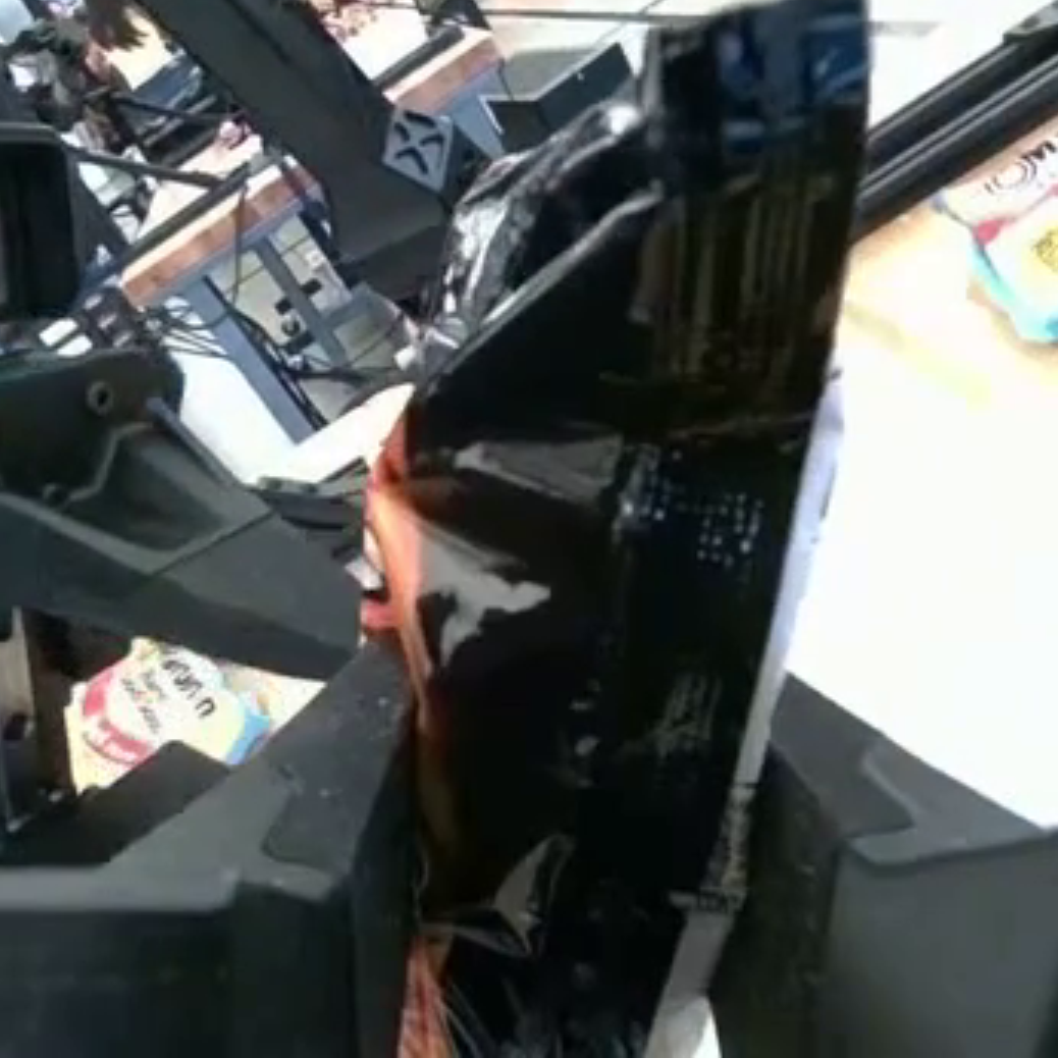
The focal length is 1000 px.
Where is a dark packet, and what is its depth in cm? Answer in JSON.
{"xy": [600, 472], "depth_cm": 7.2}
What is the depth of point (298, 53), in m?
0.44
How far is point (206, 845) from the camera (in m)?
0.06
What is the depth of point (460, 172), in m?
0.48
